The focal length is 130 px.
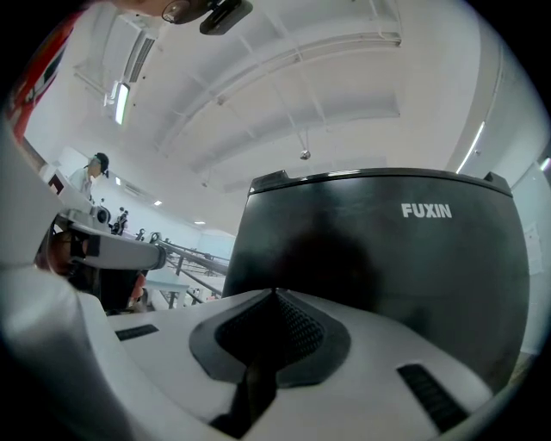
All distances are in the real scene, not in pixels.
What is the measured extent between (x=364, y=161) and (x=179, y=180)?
20.853 ft

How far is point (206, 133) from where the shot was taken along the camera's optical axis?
2657 millimetres

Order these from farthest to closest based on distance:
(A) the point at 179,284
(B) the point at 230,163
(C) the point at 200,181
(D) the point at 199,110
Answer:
(C) the point at 200,181
(B) the point at 230,163
(D) the point at 199,110
(A) the point at 179,284

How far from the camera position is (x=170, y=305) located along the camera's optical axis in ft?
4.165

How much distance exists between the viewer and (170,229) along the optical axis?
6.825 meters

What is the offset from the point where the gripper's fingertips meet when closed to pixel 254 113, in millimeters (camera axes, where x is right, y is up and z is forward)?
(-421, 2243, 2051)

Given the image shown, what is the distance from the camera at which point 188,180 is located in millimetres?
4489

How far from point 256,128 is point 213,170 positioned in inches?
101.39

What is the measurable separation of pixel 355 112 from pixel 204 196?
6.065 metres

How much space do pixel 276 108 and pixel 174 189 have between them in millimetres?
5413

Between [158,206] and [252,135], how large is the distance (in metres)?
7.521

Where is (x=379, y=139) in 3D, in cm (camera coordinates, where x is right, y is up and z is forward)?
(220.6, 175.0, 206.6)

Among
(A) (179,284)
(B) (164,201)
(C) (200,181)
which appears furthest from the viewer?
(B) (164,201)

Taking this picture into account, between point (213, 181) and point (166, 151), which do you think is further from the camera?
point (213, 181)

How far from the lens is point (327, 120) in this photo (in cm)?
195.6

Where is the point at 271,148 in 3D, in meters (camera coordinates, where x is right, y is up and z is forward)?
(-0.104, 1.871, 3.058)

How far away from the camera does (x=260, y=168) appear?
3844mm

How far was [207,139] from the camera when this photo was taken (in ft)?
9.330

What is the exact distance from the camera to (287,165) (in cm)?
353.9

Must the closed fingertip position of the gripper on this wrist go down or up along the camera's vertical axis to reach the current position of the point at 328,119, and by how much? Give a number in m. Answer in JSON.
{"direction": "up", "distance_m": 1.958}

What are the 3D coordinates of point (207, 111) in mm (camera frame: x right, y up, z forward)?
(-1410, 2302, 2045)

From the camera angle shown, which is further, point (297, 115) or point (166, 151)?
point (166, 151)

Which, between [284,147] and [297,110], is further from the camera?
[284,147]

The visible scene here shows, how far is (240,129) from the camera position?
2.563 meters

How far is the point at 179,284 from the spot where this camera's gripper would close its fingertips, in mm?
1315

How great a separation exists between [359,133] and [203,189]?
561.0 cm

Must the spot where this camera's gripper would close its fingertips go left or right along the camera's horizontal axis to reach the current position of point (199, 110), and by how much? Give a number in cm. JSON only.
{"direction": "left", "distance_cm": 148.7}
